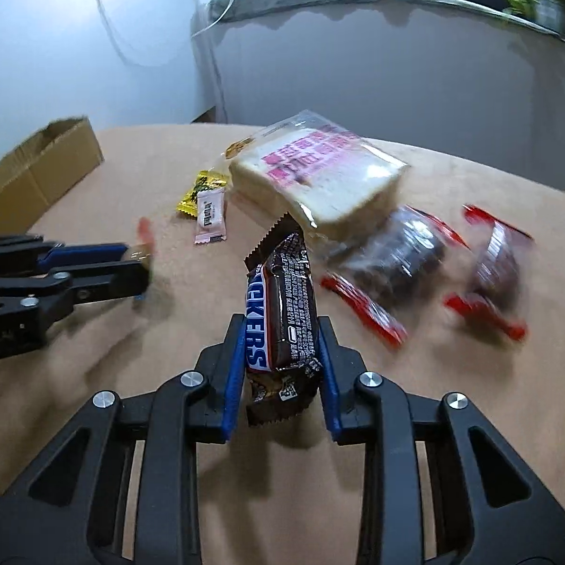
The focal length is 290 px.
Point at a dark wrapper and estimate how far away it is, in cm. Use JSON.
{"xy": [284, 370], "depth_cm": 8.4}
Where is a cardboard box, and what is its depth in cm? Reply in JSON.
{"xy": [29, 180], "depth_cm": 22.6}
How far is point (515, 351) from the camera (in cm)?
11.5
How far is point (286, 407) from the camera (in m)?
0.086
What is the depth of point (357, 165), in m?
0.178
